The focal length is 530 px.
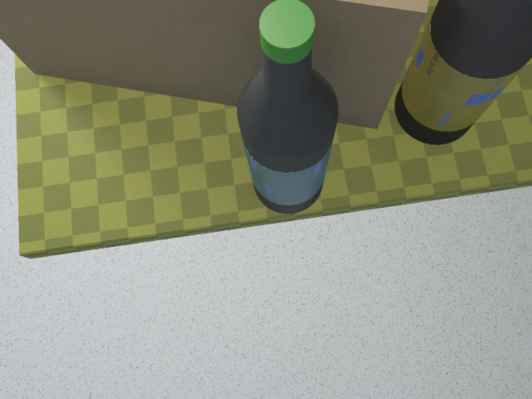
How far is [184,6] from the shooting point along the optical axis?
42.6cm

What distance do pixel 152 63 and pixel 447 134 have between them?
30.9cm

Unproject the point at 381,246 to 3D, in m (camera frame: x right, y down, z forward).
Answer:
(0.324, 0.131, 1.493)

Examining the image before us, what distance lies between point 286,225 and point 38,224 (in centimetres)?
98.9

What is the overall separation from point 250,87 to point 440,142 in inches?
11.06

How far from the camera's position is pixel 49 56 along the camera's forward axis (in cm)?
56.9

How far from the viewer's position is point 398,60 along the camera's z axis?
444mm

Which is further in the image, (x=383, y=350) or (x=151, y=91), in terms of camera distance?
(x=383, y=350)

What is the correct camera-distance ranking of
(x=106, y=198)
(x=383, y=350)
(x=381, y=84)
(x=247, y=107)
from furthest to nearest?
(x=383, y=350), (x=106, y=198), (x=381, y=84), (x=247, y=107)

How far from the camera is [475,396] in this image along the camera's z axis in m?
1.388

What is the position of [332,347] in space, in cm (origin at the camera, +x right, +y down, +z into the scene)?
(17.7, 39.7, 143.2)

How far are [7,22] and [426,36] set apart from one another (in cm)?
38.8

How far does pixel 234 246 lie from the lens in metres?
1.511

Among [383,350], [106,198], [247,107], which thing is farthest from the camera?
[383,350]

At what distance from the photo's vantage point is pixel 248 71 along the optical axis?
1.685 feet

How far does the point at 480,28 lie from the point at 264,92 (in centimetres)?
16.2

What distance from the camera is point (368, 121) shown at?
57.5cm

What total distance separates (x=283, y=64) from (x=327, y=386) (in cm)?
125.3

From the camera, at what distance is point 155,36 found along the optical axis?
0.482 m

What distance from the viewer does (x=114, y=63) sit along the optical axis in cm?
55.5

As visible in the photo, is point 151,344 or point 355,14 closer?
point 355,14

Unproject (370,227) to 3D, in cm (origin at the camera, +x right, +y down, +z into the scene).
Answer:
(29.4, 7.9, 150.8)
